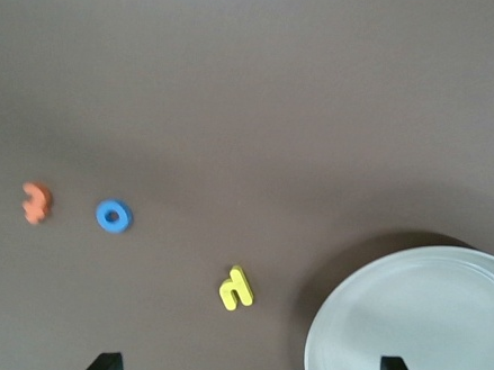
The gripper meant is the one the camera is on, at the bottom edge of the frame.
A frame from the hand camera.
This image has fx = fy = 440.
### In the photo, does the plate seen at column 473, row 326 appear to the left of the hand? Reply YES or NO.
NO

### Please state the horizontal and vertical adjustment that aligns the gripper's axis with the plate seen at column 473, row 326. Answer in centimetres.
16.6 right, then 5.9 down

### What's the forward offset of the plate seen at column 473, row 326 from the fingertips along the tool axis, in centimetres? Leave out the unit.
18.1

